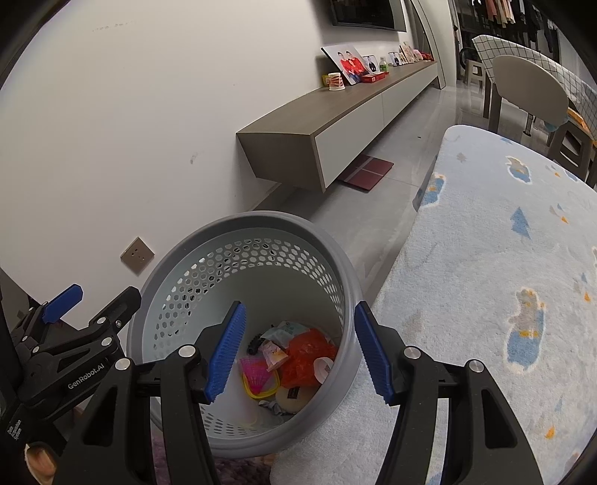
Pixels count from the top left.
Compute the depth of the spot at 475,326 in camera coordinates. about 14.6 cm
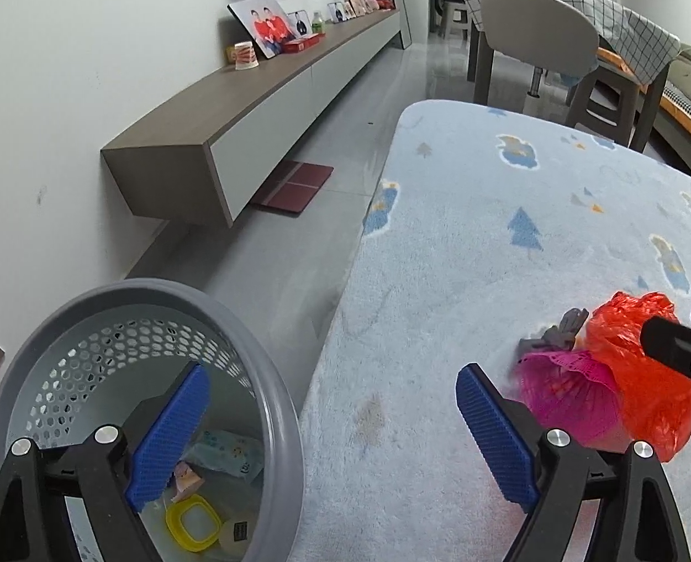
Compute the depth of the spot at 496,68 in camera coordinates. about 224.5 cm
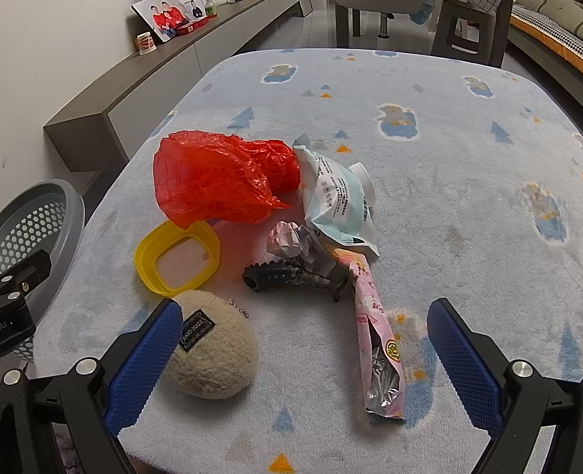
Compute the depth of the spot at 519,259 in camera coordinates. about 21.0 cm
